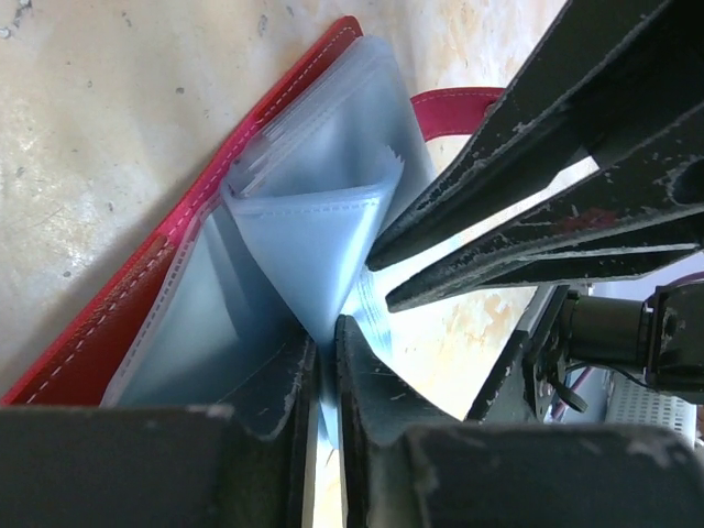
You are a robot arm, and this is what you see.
1. How far is the spot at (602,142) from where the picture was taken? I need it in meters. No need to be exact. Digits only.
0.13
2. Using depth, how far is the spot at (477,398) from the spot at (160,98)? I need it in meters. No need to be exact. Digits only.
0.27
3. Quick check: how far is the spot at (114,242) from the spot at (310,156)? I need it in meters. No need to be exact. Digits only.
0.05
4. How far from the camera would you say the spot at (477,398) is? I need it in meters. No need to be exact. Digits only.
0.31
5. Could you estimate how much farther the spot at (525,168) is from the camera than the spot at (160,98)? I need it in meters. No need to be exact. Digits only.
0.02
6. What is the direct line distance between the spot at (602,142) and the spot at (251,267)? I need it in meters. No need to be exact. Digits only.
0.10
7. What's farther from the viewpoint: the spot at (114,242) or the spot at (251,267)?
spot at (251,267)
